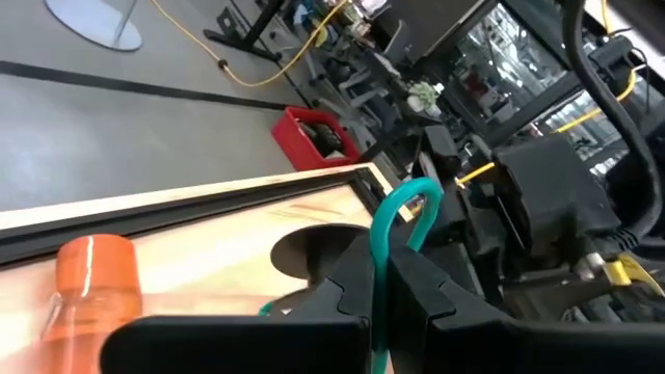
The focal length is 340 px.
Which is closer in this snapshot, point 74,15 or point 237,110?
point 74,15

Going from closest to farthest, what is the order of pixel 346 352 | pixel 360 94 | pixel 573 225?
pixel 346 352
pixel 573 225
pixel 360 94

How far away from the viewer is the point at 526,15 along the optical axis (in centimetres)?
294.3

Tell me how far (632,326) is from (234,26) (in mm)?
3048

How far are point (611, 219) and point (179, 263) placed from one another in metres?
0.311

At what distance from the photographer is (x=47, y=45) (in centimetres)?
136.4

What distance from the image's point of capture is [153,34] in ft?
6.406

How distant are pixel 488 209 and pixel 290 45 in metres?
3.433

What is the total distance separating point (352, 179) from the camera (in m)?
0.644

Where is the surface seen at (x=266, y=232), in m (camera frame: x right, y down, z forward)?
(-0.084, 0.051, 0.408)

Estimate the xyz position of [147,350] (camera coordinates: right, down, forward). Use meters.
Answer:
(-0.020, 0.017, 0.035)

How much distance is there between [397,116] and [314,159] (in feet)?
3.308

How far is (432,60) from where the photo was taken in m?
3.195

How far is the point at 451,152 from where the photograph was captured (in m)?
0.233

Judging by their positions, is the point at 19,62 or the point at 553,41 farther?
the point at 553,41

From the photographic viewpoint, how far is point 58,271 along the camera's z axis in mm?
213

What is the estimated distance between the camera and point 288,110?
2126 millimetres

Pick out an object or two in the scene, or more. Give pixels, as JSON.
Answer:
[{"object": "teal-green cord", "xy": [380, 245]}]
